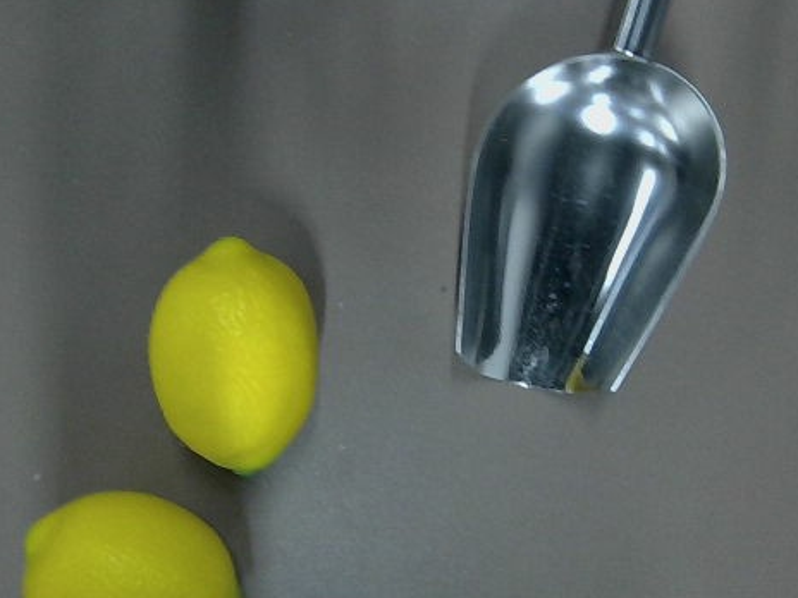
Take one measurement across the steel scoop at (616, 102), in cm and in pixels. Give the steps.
Real size ≈ 7.7 cm
Edges: (550, 66), (724, 160)
Size in the image = sqrt((724 - 550)^2 + (160 - 66)^2) = 198 px
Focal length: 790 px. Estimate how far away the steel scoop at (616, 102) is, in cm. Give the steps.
Distance = focal length * real size / size in the image = 790 * 7.7 / 198 = 30.7 cm
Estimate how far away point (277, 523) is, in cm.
35.5
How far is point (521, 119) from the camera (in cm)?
31.2
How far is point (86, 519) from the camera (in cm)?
30.5
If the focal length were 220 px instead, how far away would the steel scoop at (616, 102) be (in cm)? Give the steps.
Distance = focal length * real size / size in the image = 220 * 7.7 / 198 = 8.6 cm
